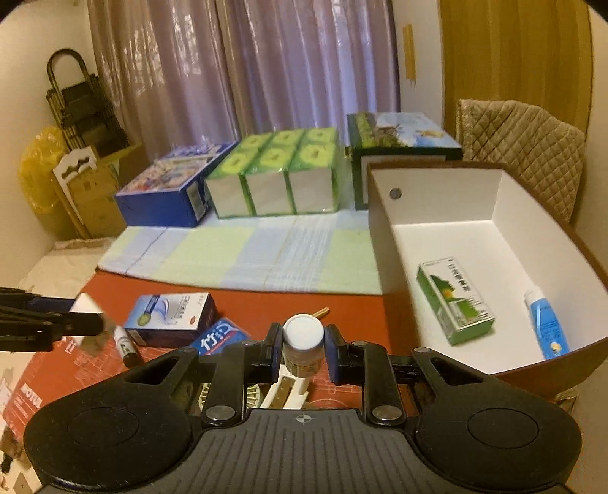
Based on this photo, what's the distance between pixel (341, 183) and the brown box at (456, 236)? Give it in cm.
22.1 centimeters
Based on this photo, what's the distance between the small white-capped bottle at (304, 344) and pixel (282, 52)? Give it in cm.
151.0 centimeters
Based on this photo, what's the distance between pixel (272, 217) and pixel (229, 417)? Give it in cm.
49.9 centimeters
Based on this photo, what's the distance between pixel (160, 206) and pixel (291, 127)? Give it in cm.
112.1 centimeters
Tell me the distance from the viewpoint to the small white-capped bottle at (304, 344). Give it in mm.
125 millimeters
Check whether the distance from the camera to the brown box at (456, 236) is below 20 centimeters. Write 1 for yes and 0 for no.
0
